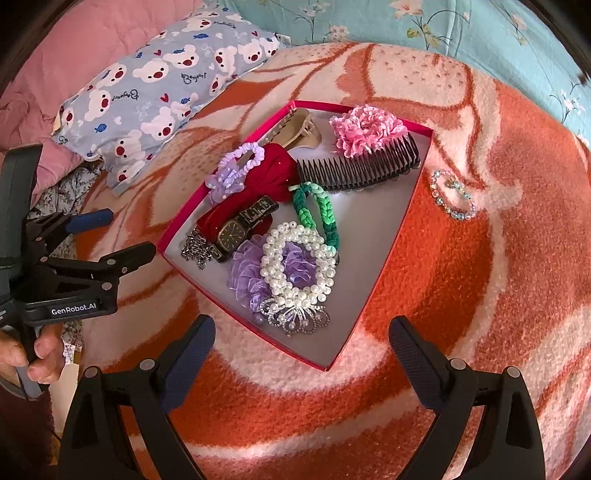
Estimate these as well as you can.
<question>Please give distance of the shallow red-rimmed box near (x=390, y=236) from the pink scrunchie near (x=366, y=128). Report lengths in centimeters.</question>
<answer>14.0 cm</answer>
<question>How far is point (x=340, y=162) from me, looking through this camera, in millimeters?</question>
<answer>232 mm</answer>
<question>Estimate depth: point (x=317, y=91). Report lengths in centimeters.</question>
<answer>32.8 cm</answer>
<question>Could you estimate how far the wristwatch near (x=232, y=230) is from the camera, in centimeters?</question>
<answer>21.0 cm</answer>
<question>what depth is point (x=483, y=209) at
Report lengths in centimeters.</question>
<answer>20.2 cm</answer>
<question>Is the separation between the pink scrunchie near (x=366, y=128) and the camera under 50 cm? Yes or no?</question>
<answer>Yes</answer>
